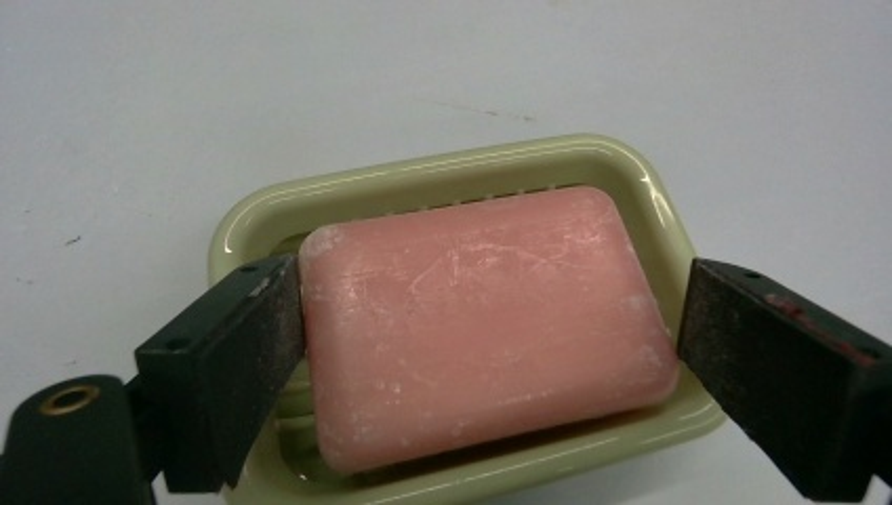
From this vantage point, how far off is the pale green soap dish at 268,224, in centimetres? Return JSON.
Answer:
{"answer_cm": 12.0}
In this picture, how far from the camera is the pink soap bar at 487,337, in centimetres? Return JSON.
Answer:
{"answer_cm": 9.3}
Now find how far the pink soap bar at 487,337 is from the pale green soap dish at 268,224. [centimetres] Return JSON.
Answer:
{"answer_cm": 6.6}
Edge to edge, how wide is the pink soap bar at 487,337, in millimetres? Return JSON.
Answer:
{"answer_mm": 50}
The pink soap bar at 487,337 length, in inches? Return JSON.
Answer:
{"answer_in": 2.9}
